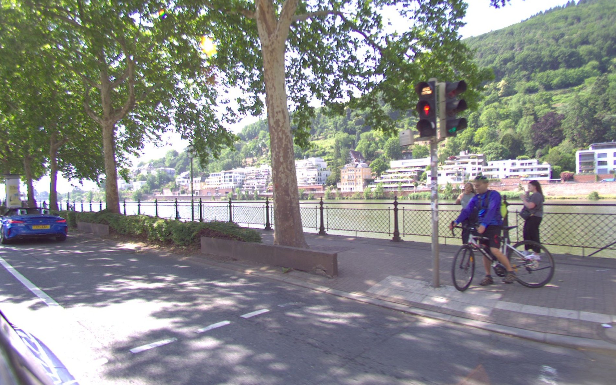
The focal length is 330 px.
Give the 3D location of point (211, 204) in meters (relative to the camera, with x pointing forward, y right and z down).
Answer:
(15.63, -4.67, 0.57)

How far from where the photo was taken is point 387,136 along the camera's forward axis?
1138 cm

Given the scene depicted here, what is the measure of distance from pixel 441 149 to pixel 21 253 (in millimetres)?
11631

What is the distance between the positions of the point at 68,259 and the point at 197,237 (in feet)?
10.9

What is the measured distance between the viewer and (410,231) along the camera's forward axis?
9.17 m

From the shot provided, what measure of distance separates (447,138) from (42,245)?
1356 centimetres

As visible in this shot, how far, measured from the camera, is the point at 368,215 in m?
10.1

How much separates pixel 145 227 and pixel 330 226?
249 inches

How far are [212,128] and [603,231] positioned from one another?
1870 centimetres

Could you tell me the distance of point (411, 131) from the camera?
5086 mm

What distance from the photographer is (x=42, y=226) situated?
10.8m

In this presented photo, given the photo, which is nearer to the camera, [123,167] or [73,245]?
[73,245]

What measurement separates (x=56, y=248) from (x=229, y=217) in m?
6.26

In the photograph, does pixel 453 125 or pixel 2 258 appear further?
pixel 2 258

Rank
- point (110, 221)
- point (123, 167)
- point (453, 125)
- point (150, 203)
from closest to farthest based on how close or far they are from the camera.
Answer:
point (453, 125), point (110, 221), point (150, 203), point (123, 167)

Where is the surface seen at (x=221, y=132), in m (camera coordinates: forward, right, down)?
(18.76, -5.04, -3.39)

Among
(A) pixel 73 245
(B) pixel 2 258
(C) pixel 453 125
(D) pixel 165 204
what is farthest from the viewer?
(D) pixel 165 204

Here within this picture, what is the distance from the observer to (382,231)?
9.79 metres

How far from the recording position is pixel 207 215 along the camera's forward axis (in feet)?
51.9

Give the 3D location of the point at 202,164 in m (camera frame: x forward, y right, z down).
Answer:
(18.49, -6.01, -1.54)

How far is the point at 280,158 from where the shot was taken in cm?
812

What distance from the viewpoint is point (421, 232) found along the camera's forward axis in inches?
357

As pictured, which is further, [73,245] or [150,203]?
[150,203]
